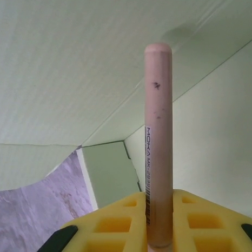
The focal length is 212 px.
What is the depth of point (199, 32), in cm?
9.2
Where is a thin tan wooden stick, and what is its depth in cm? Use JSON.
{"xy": [158, 138], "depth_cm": 7.7}
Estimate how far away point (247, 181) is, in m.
0.12
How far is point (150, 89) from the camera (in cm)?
7.5
